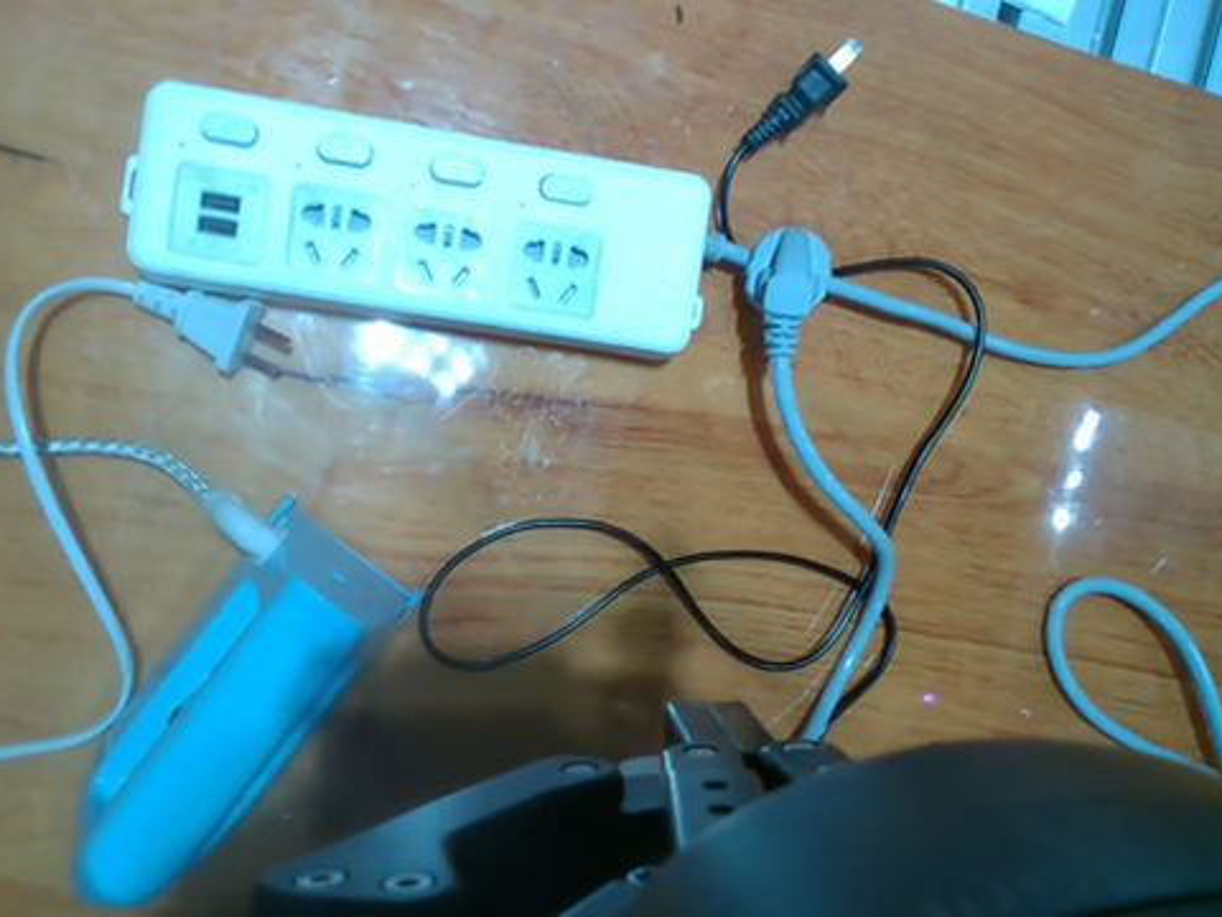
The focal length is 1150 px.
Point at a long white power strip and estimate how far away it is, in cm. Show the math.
Location: (301, 205)
Edges: (125, 175), (700, 271)
Span in the image = √((700 - 125)² + (271 - 175)²) = 583 px
Actual span ≈ 21.8 cm
Distance from the camera = focal length · actual span / span in the image = 1150 · 21.8 / 583 = 43.0 cm
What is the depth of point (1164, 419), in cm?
50.8
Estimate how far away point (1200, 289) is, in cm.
50.7
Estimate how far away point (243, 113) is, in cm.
42.4
